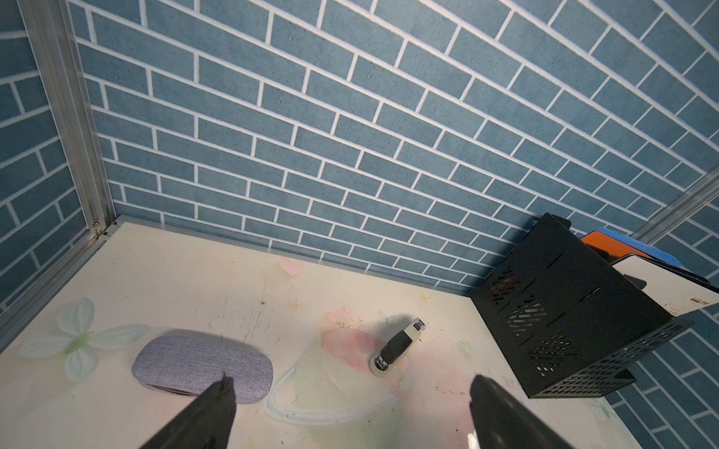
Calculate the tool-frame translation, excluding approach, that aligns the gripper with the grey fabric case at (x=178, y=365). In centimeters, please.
21.3 to the left / 18.1 down
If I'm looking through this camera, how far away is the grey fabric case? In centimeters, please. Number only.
31.1
